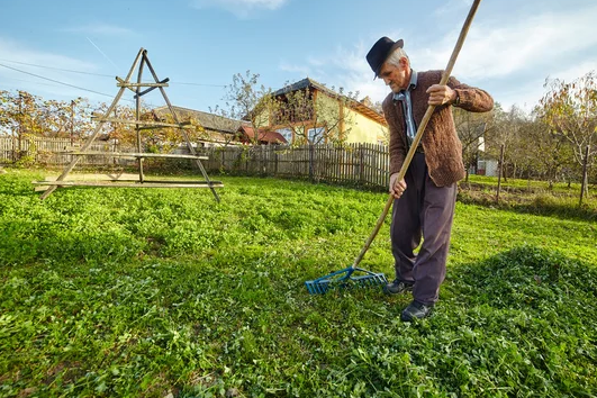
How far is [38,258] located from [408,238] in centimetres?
424

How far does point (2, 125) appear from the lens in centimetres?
1606

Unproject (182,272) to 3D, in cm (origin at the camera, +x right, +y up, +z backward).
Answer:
(-130, -83, -343)

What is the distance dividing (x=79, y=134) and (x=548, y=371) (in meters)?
23.6

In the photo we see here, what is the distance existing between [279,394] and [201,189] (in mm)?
7140

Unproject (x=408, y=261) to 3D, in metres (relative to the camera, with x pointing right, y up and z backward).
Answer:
(1.17, -0.65, -3.03)

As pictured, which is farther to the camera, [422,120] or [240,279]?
[240,279]

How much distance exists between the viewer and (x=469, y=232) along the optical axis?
6107mm

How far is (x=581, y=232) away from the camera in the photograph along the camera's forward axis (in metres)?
6.66

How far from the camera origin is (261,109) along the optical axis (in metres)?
19.9

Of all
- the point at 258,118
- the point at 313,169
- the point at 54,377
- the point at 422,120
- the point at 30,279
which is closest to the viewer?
the point at 54,377

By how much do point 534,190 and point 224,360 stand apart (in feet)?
49.2

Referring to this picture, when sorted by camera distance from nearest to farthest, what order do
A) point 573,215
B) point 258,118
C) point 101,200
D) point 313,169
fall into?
point 101,200
point 573,215
point 313,169
point 258,118

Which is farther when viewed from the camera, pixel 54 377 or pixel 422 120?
pixel 422 120

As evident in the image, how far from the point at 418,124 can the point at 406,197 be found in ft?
2.39

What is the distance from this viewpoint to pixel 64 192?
5.94m

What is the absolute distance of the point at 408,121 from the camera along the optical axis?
2718 mm

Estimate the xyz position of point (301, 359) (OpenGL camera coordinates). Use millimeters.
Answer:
(31, -1131, -2107)

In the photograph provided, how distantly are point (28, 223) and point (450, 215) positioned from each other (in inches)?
210

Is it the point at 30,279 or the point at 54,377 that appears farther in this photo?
the point at 30,279

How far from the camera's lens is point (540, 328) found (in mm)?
2266

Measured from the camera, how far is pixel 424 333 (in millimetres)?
2295

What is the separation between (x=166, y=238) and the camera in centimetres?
428
